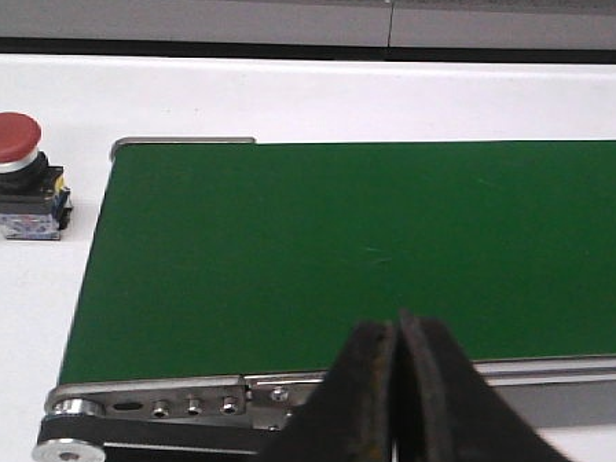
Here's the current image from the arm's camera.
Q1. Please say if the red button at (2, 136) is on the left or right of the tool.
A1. Left.

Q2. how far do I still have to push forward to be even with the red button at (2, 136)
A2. 27.1 cm.

